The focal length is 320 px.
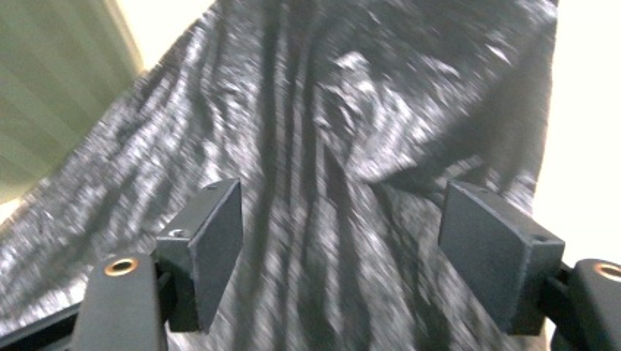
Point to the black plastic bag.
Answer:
(330, 132)

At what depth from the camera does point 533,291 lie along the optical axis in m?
0.068

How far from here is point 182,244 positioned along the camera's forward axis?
0.066 meters

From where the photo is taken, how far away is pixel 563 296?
0.203 feet
